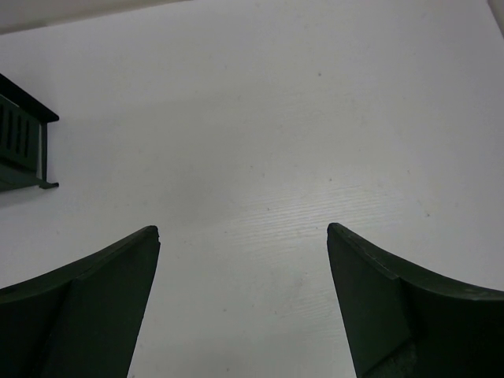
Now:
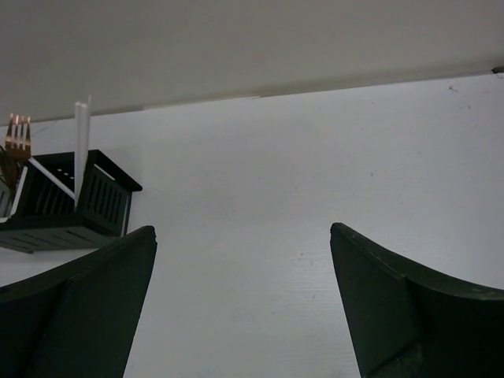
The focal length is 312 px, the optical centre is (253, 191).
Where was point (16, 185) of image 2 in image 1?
out of view
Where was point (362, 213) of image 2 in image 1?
[312, 117]
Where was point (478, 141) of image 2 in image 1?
[426, 31]
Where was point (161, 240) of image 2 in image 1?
[90, 173]
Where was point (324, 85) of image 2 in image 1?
out of view
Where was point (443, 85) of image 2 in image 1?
out of view
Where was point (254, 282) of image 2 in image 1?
[202, 203]
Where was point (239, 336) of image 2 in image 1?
[191, 262]
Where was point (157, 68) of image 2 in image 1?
out of view
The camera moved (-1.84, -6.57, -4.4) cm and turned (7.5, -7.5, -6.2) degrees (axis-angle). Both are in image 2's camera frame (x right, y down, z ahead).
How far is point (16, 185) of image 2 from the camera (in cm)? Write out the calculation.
Same point in image 1: out of view, so can't triangulate
Depth by eye: about 41.3 cm
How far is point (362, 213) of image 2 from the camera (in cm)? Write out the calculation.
Same point in image 1: (312, 117)
Lens distortion: small
With the camera's turn undone = (312, 117) rotated by (-7.5, 7.5, 6.2) degrees = (360, 166)
Disparity in y = 166 - 213 = -47 px
Pixels from centre = 166 - 191 = -25 px
Depth = (focal length * move down - pixels from centre * move ahead) / disparity = (312 * (-6.57) - (-25) * (-4.4)) / (-47) = (-2049.84 - 110) / (-47) = -2159.84 / (-47) = 46.0 cm
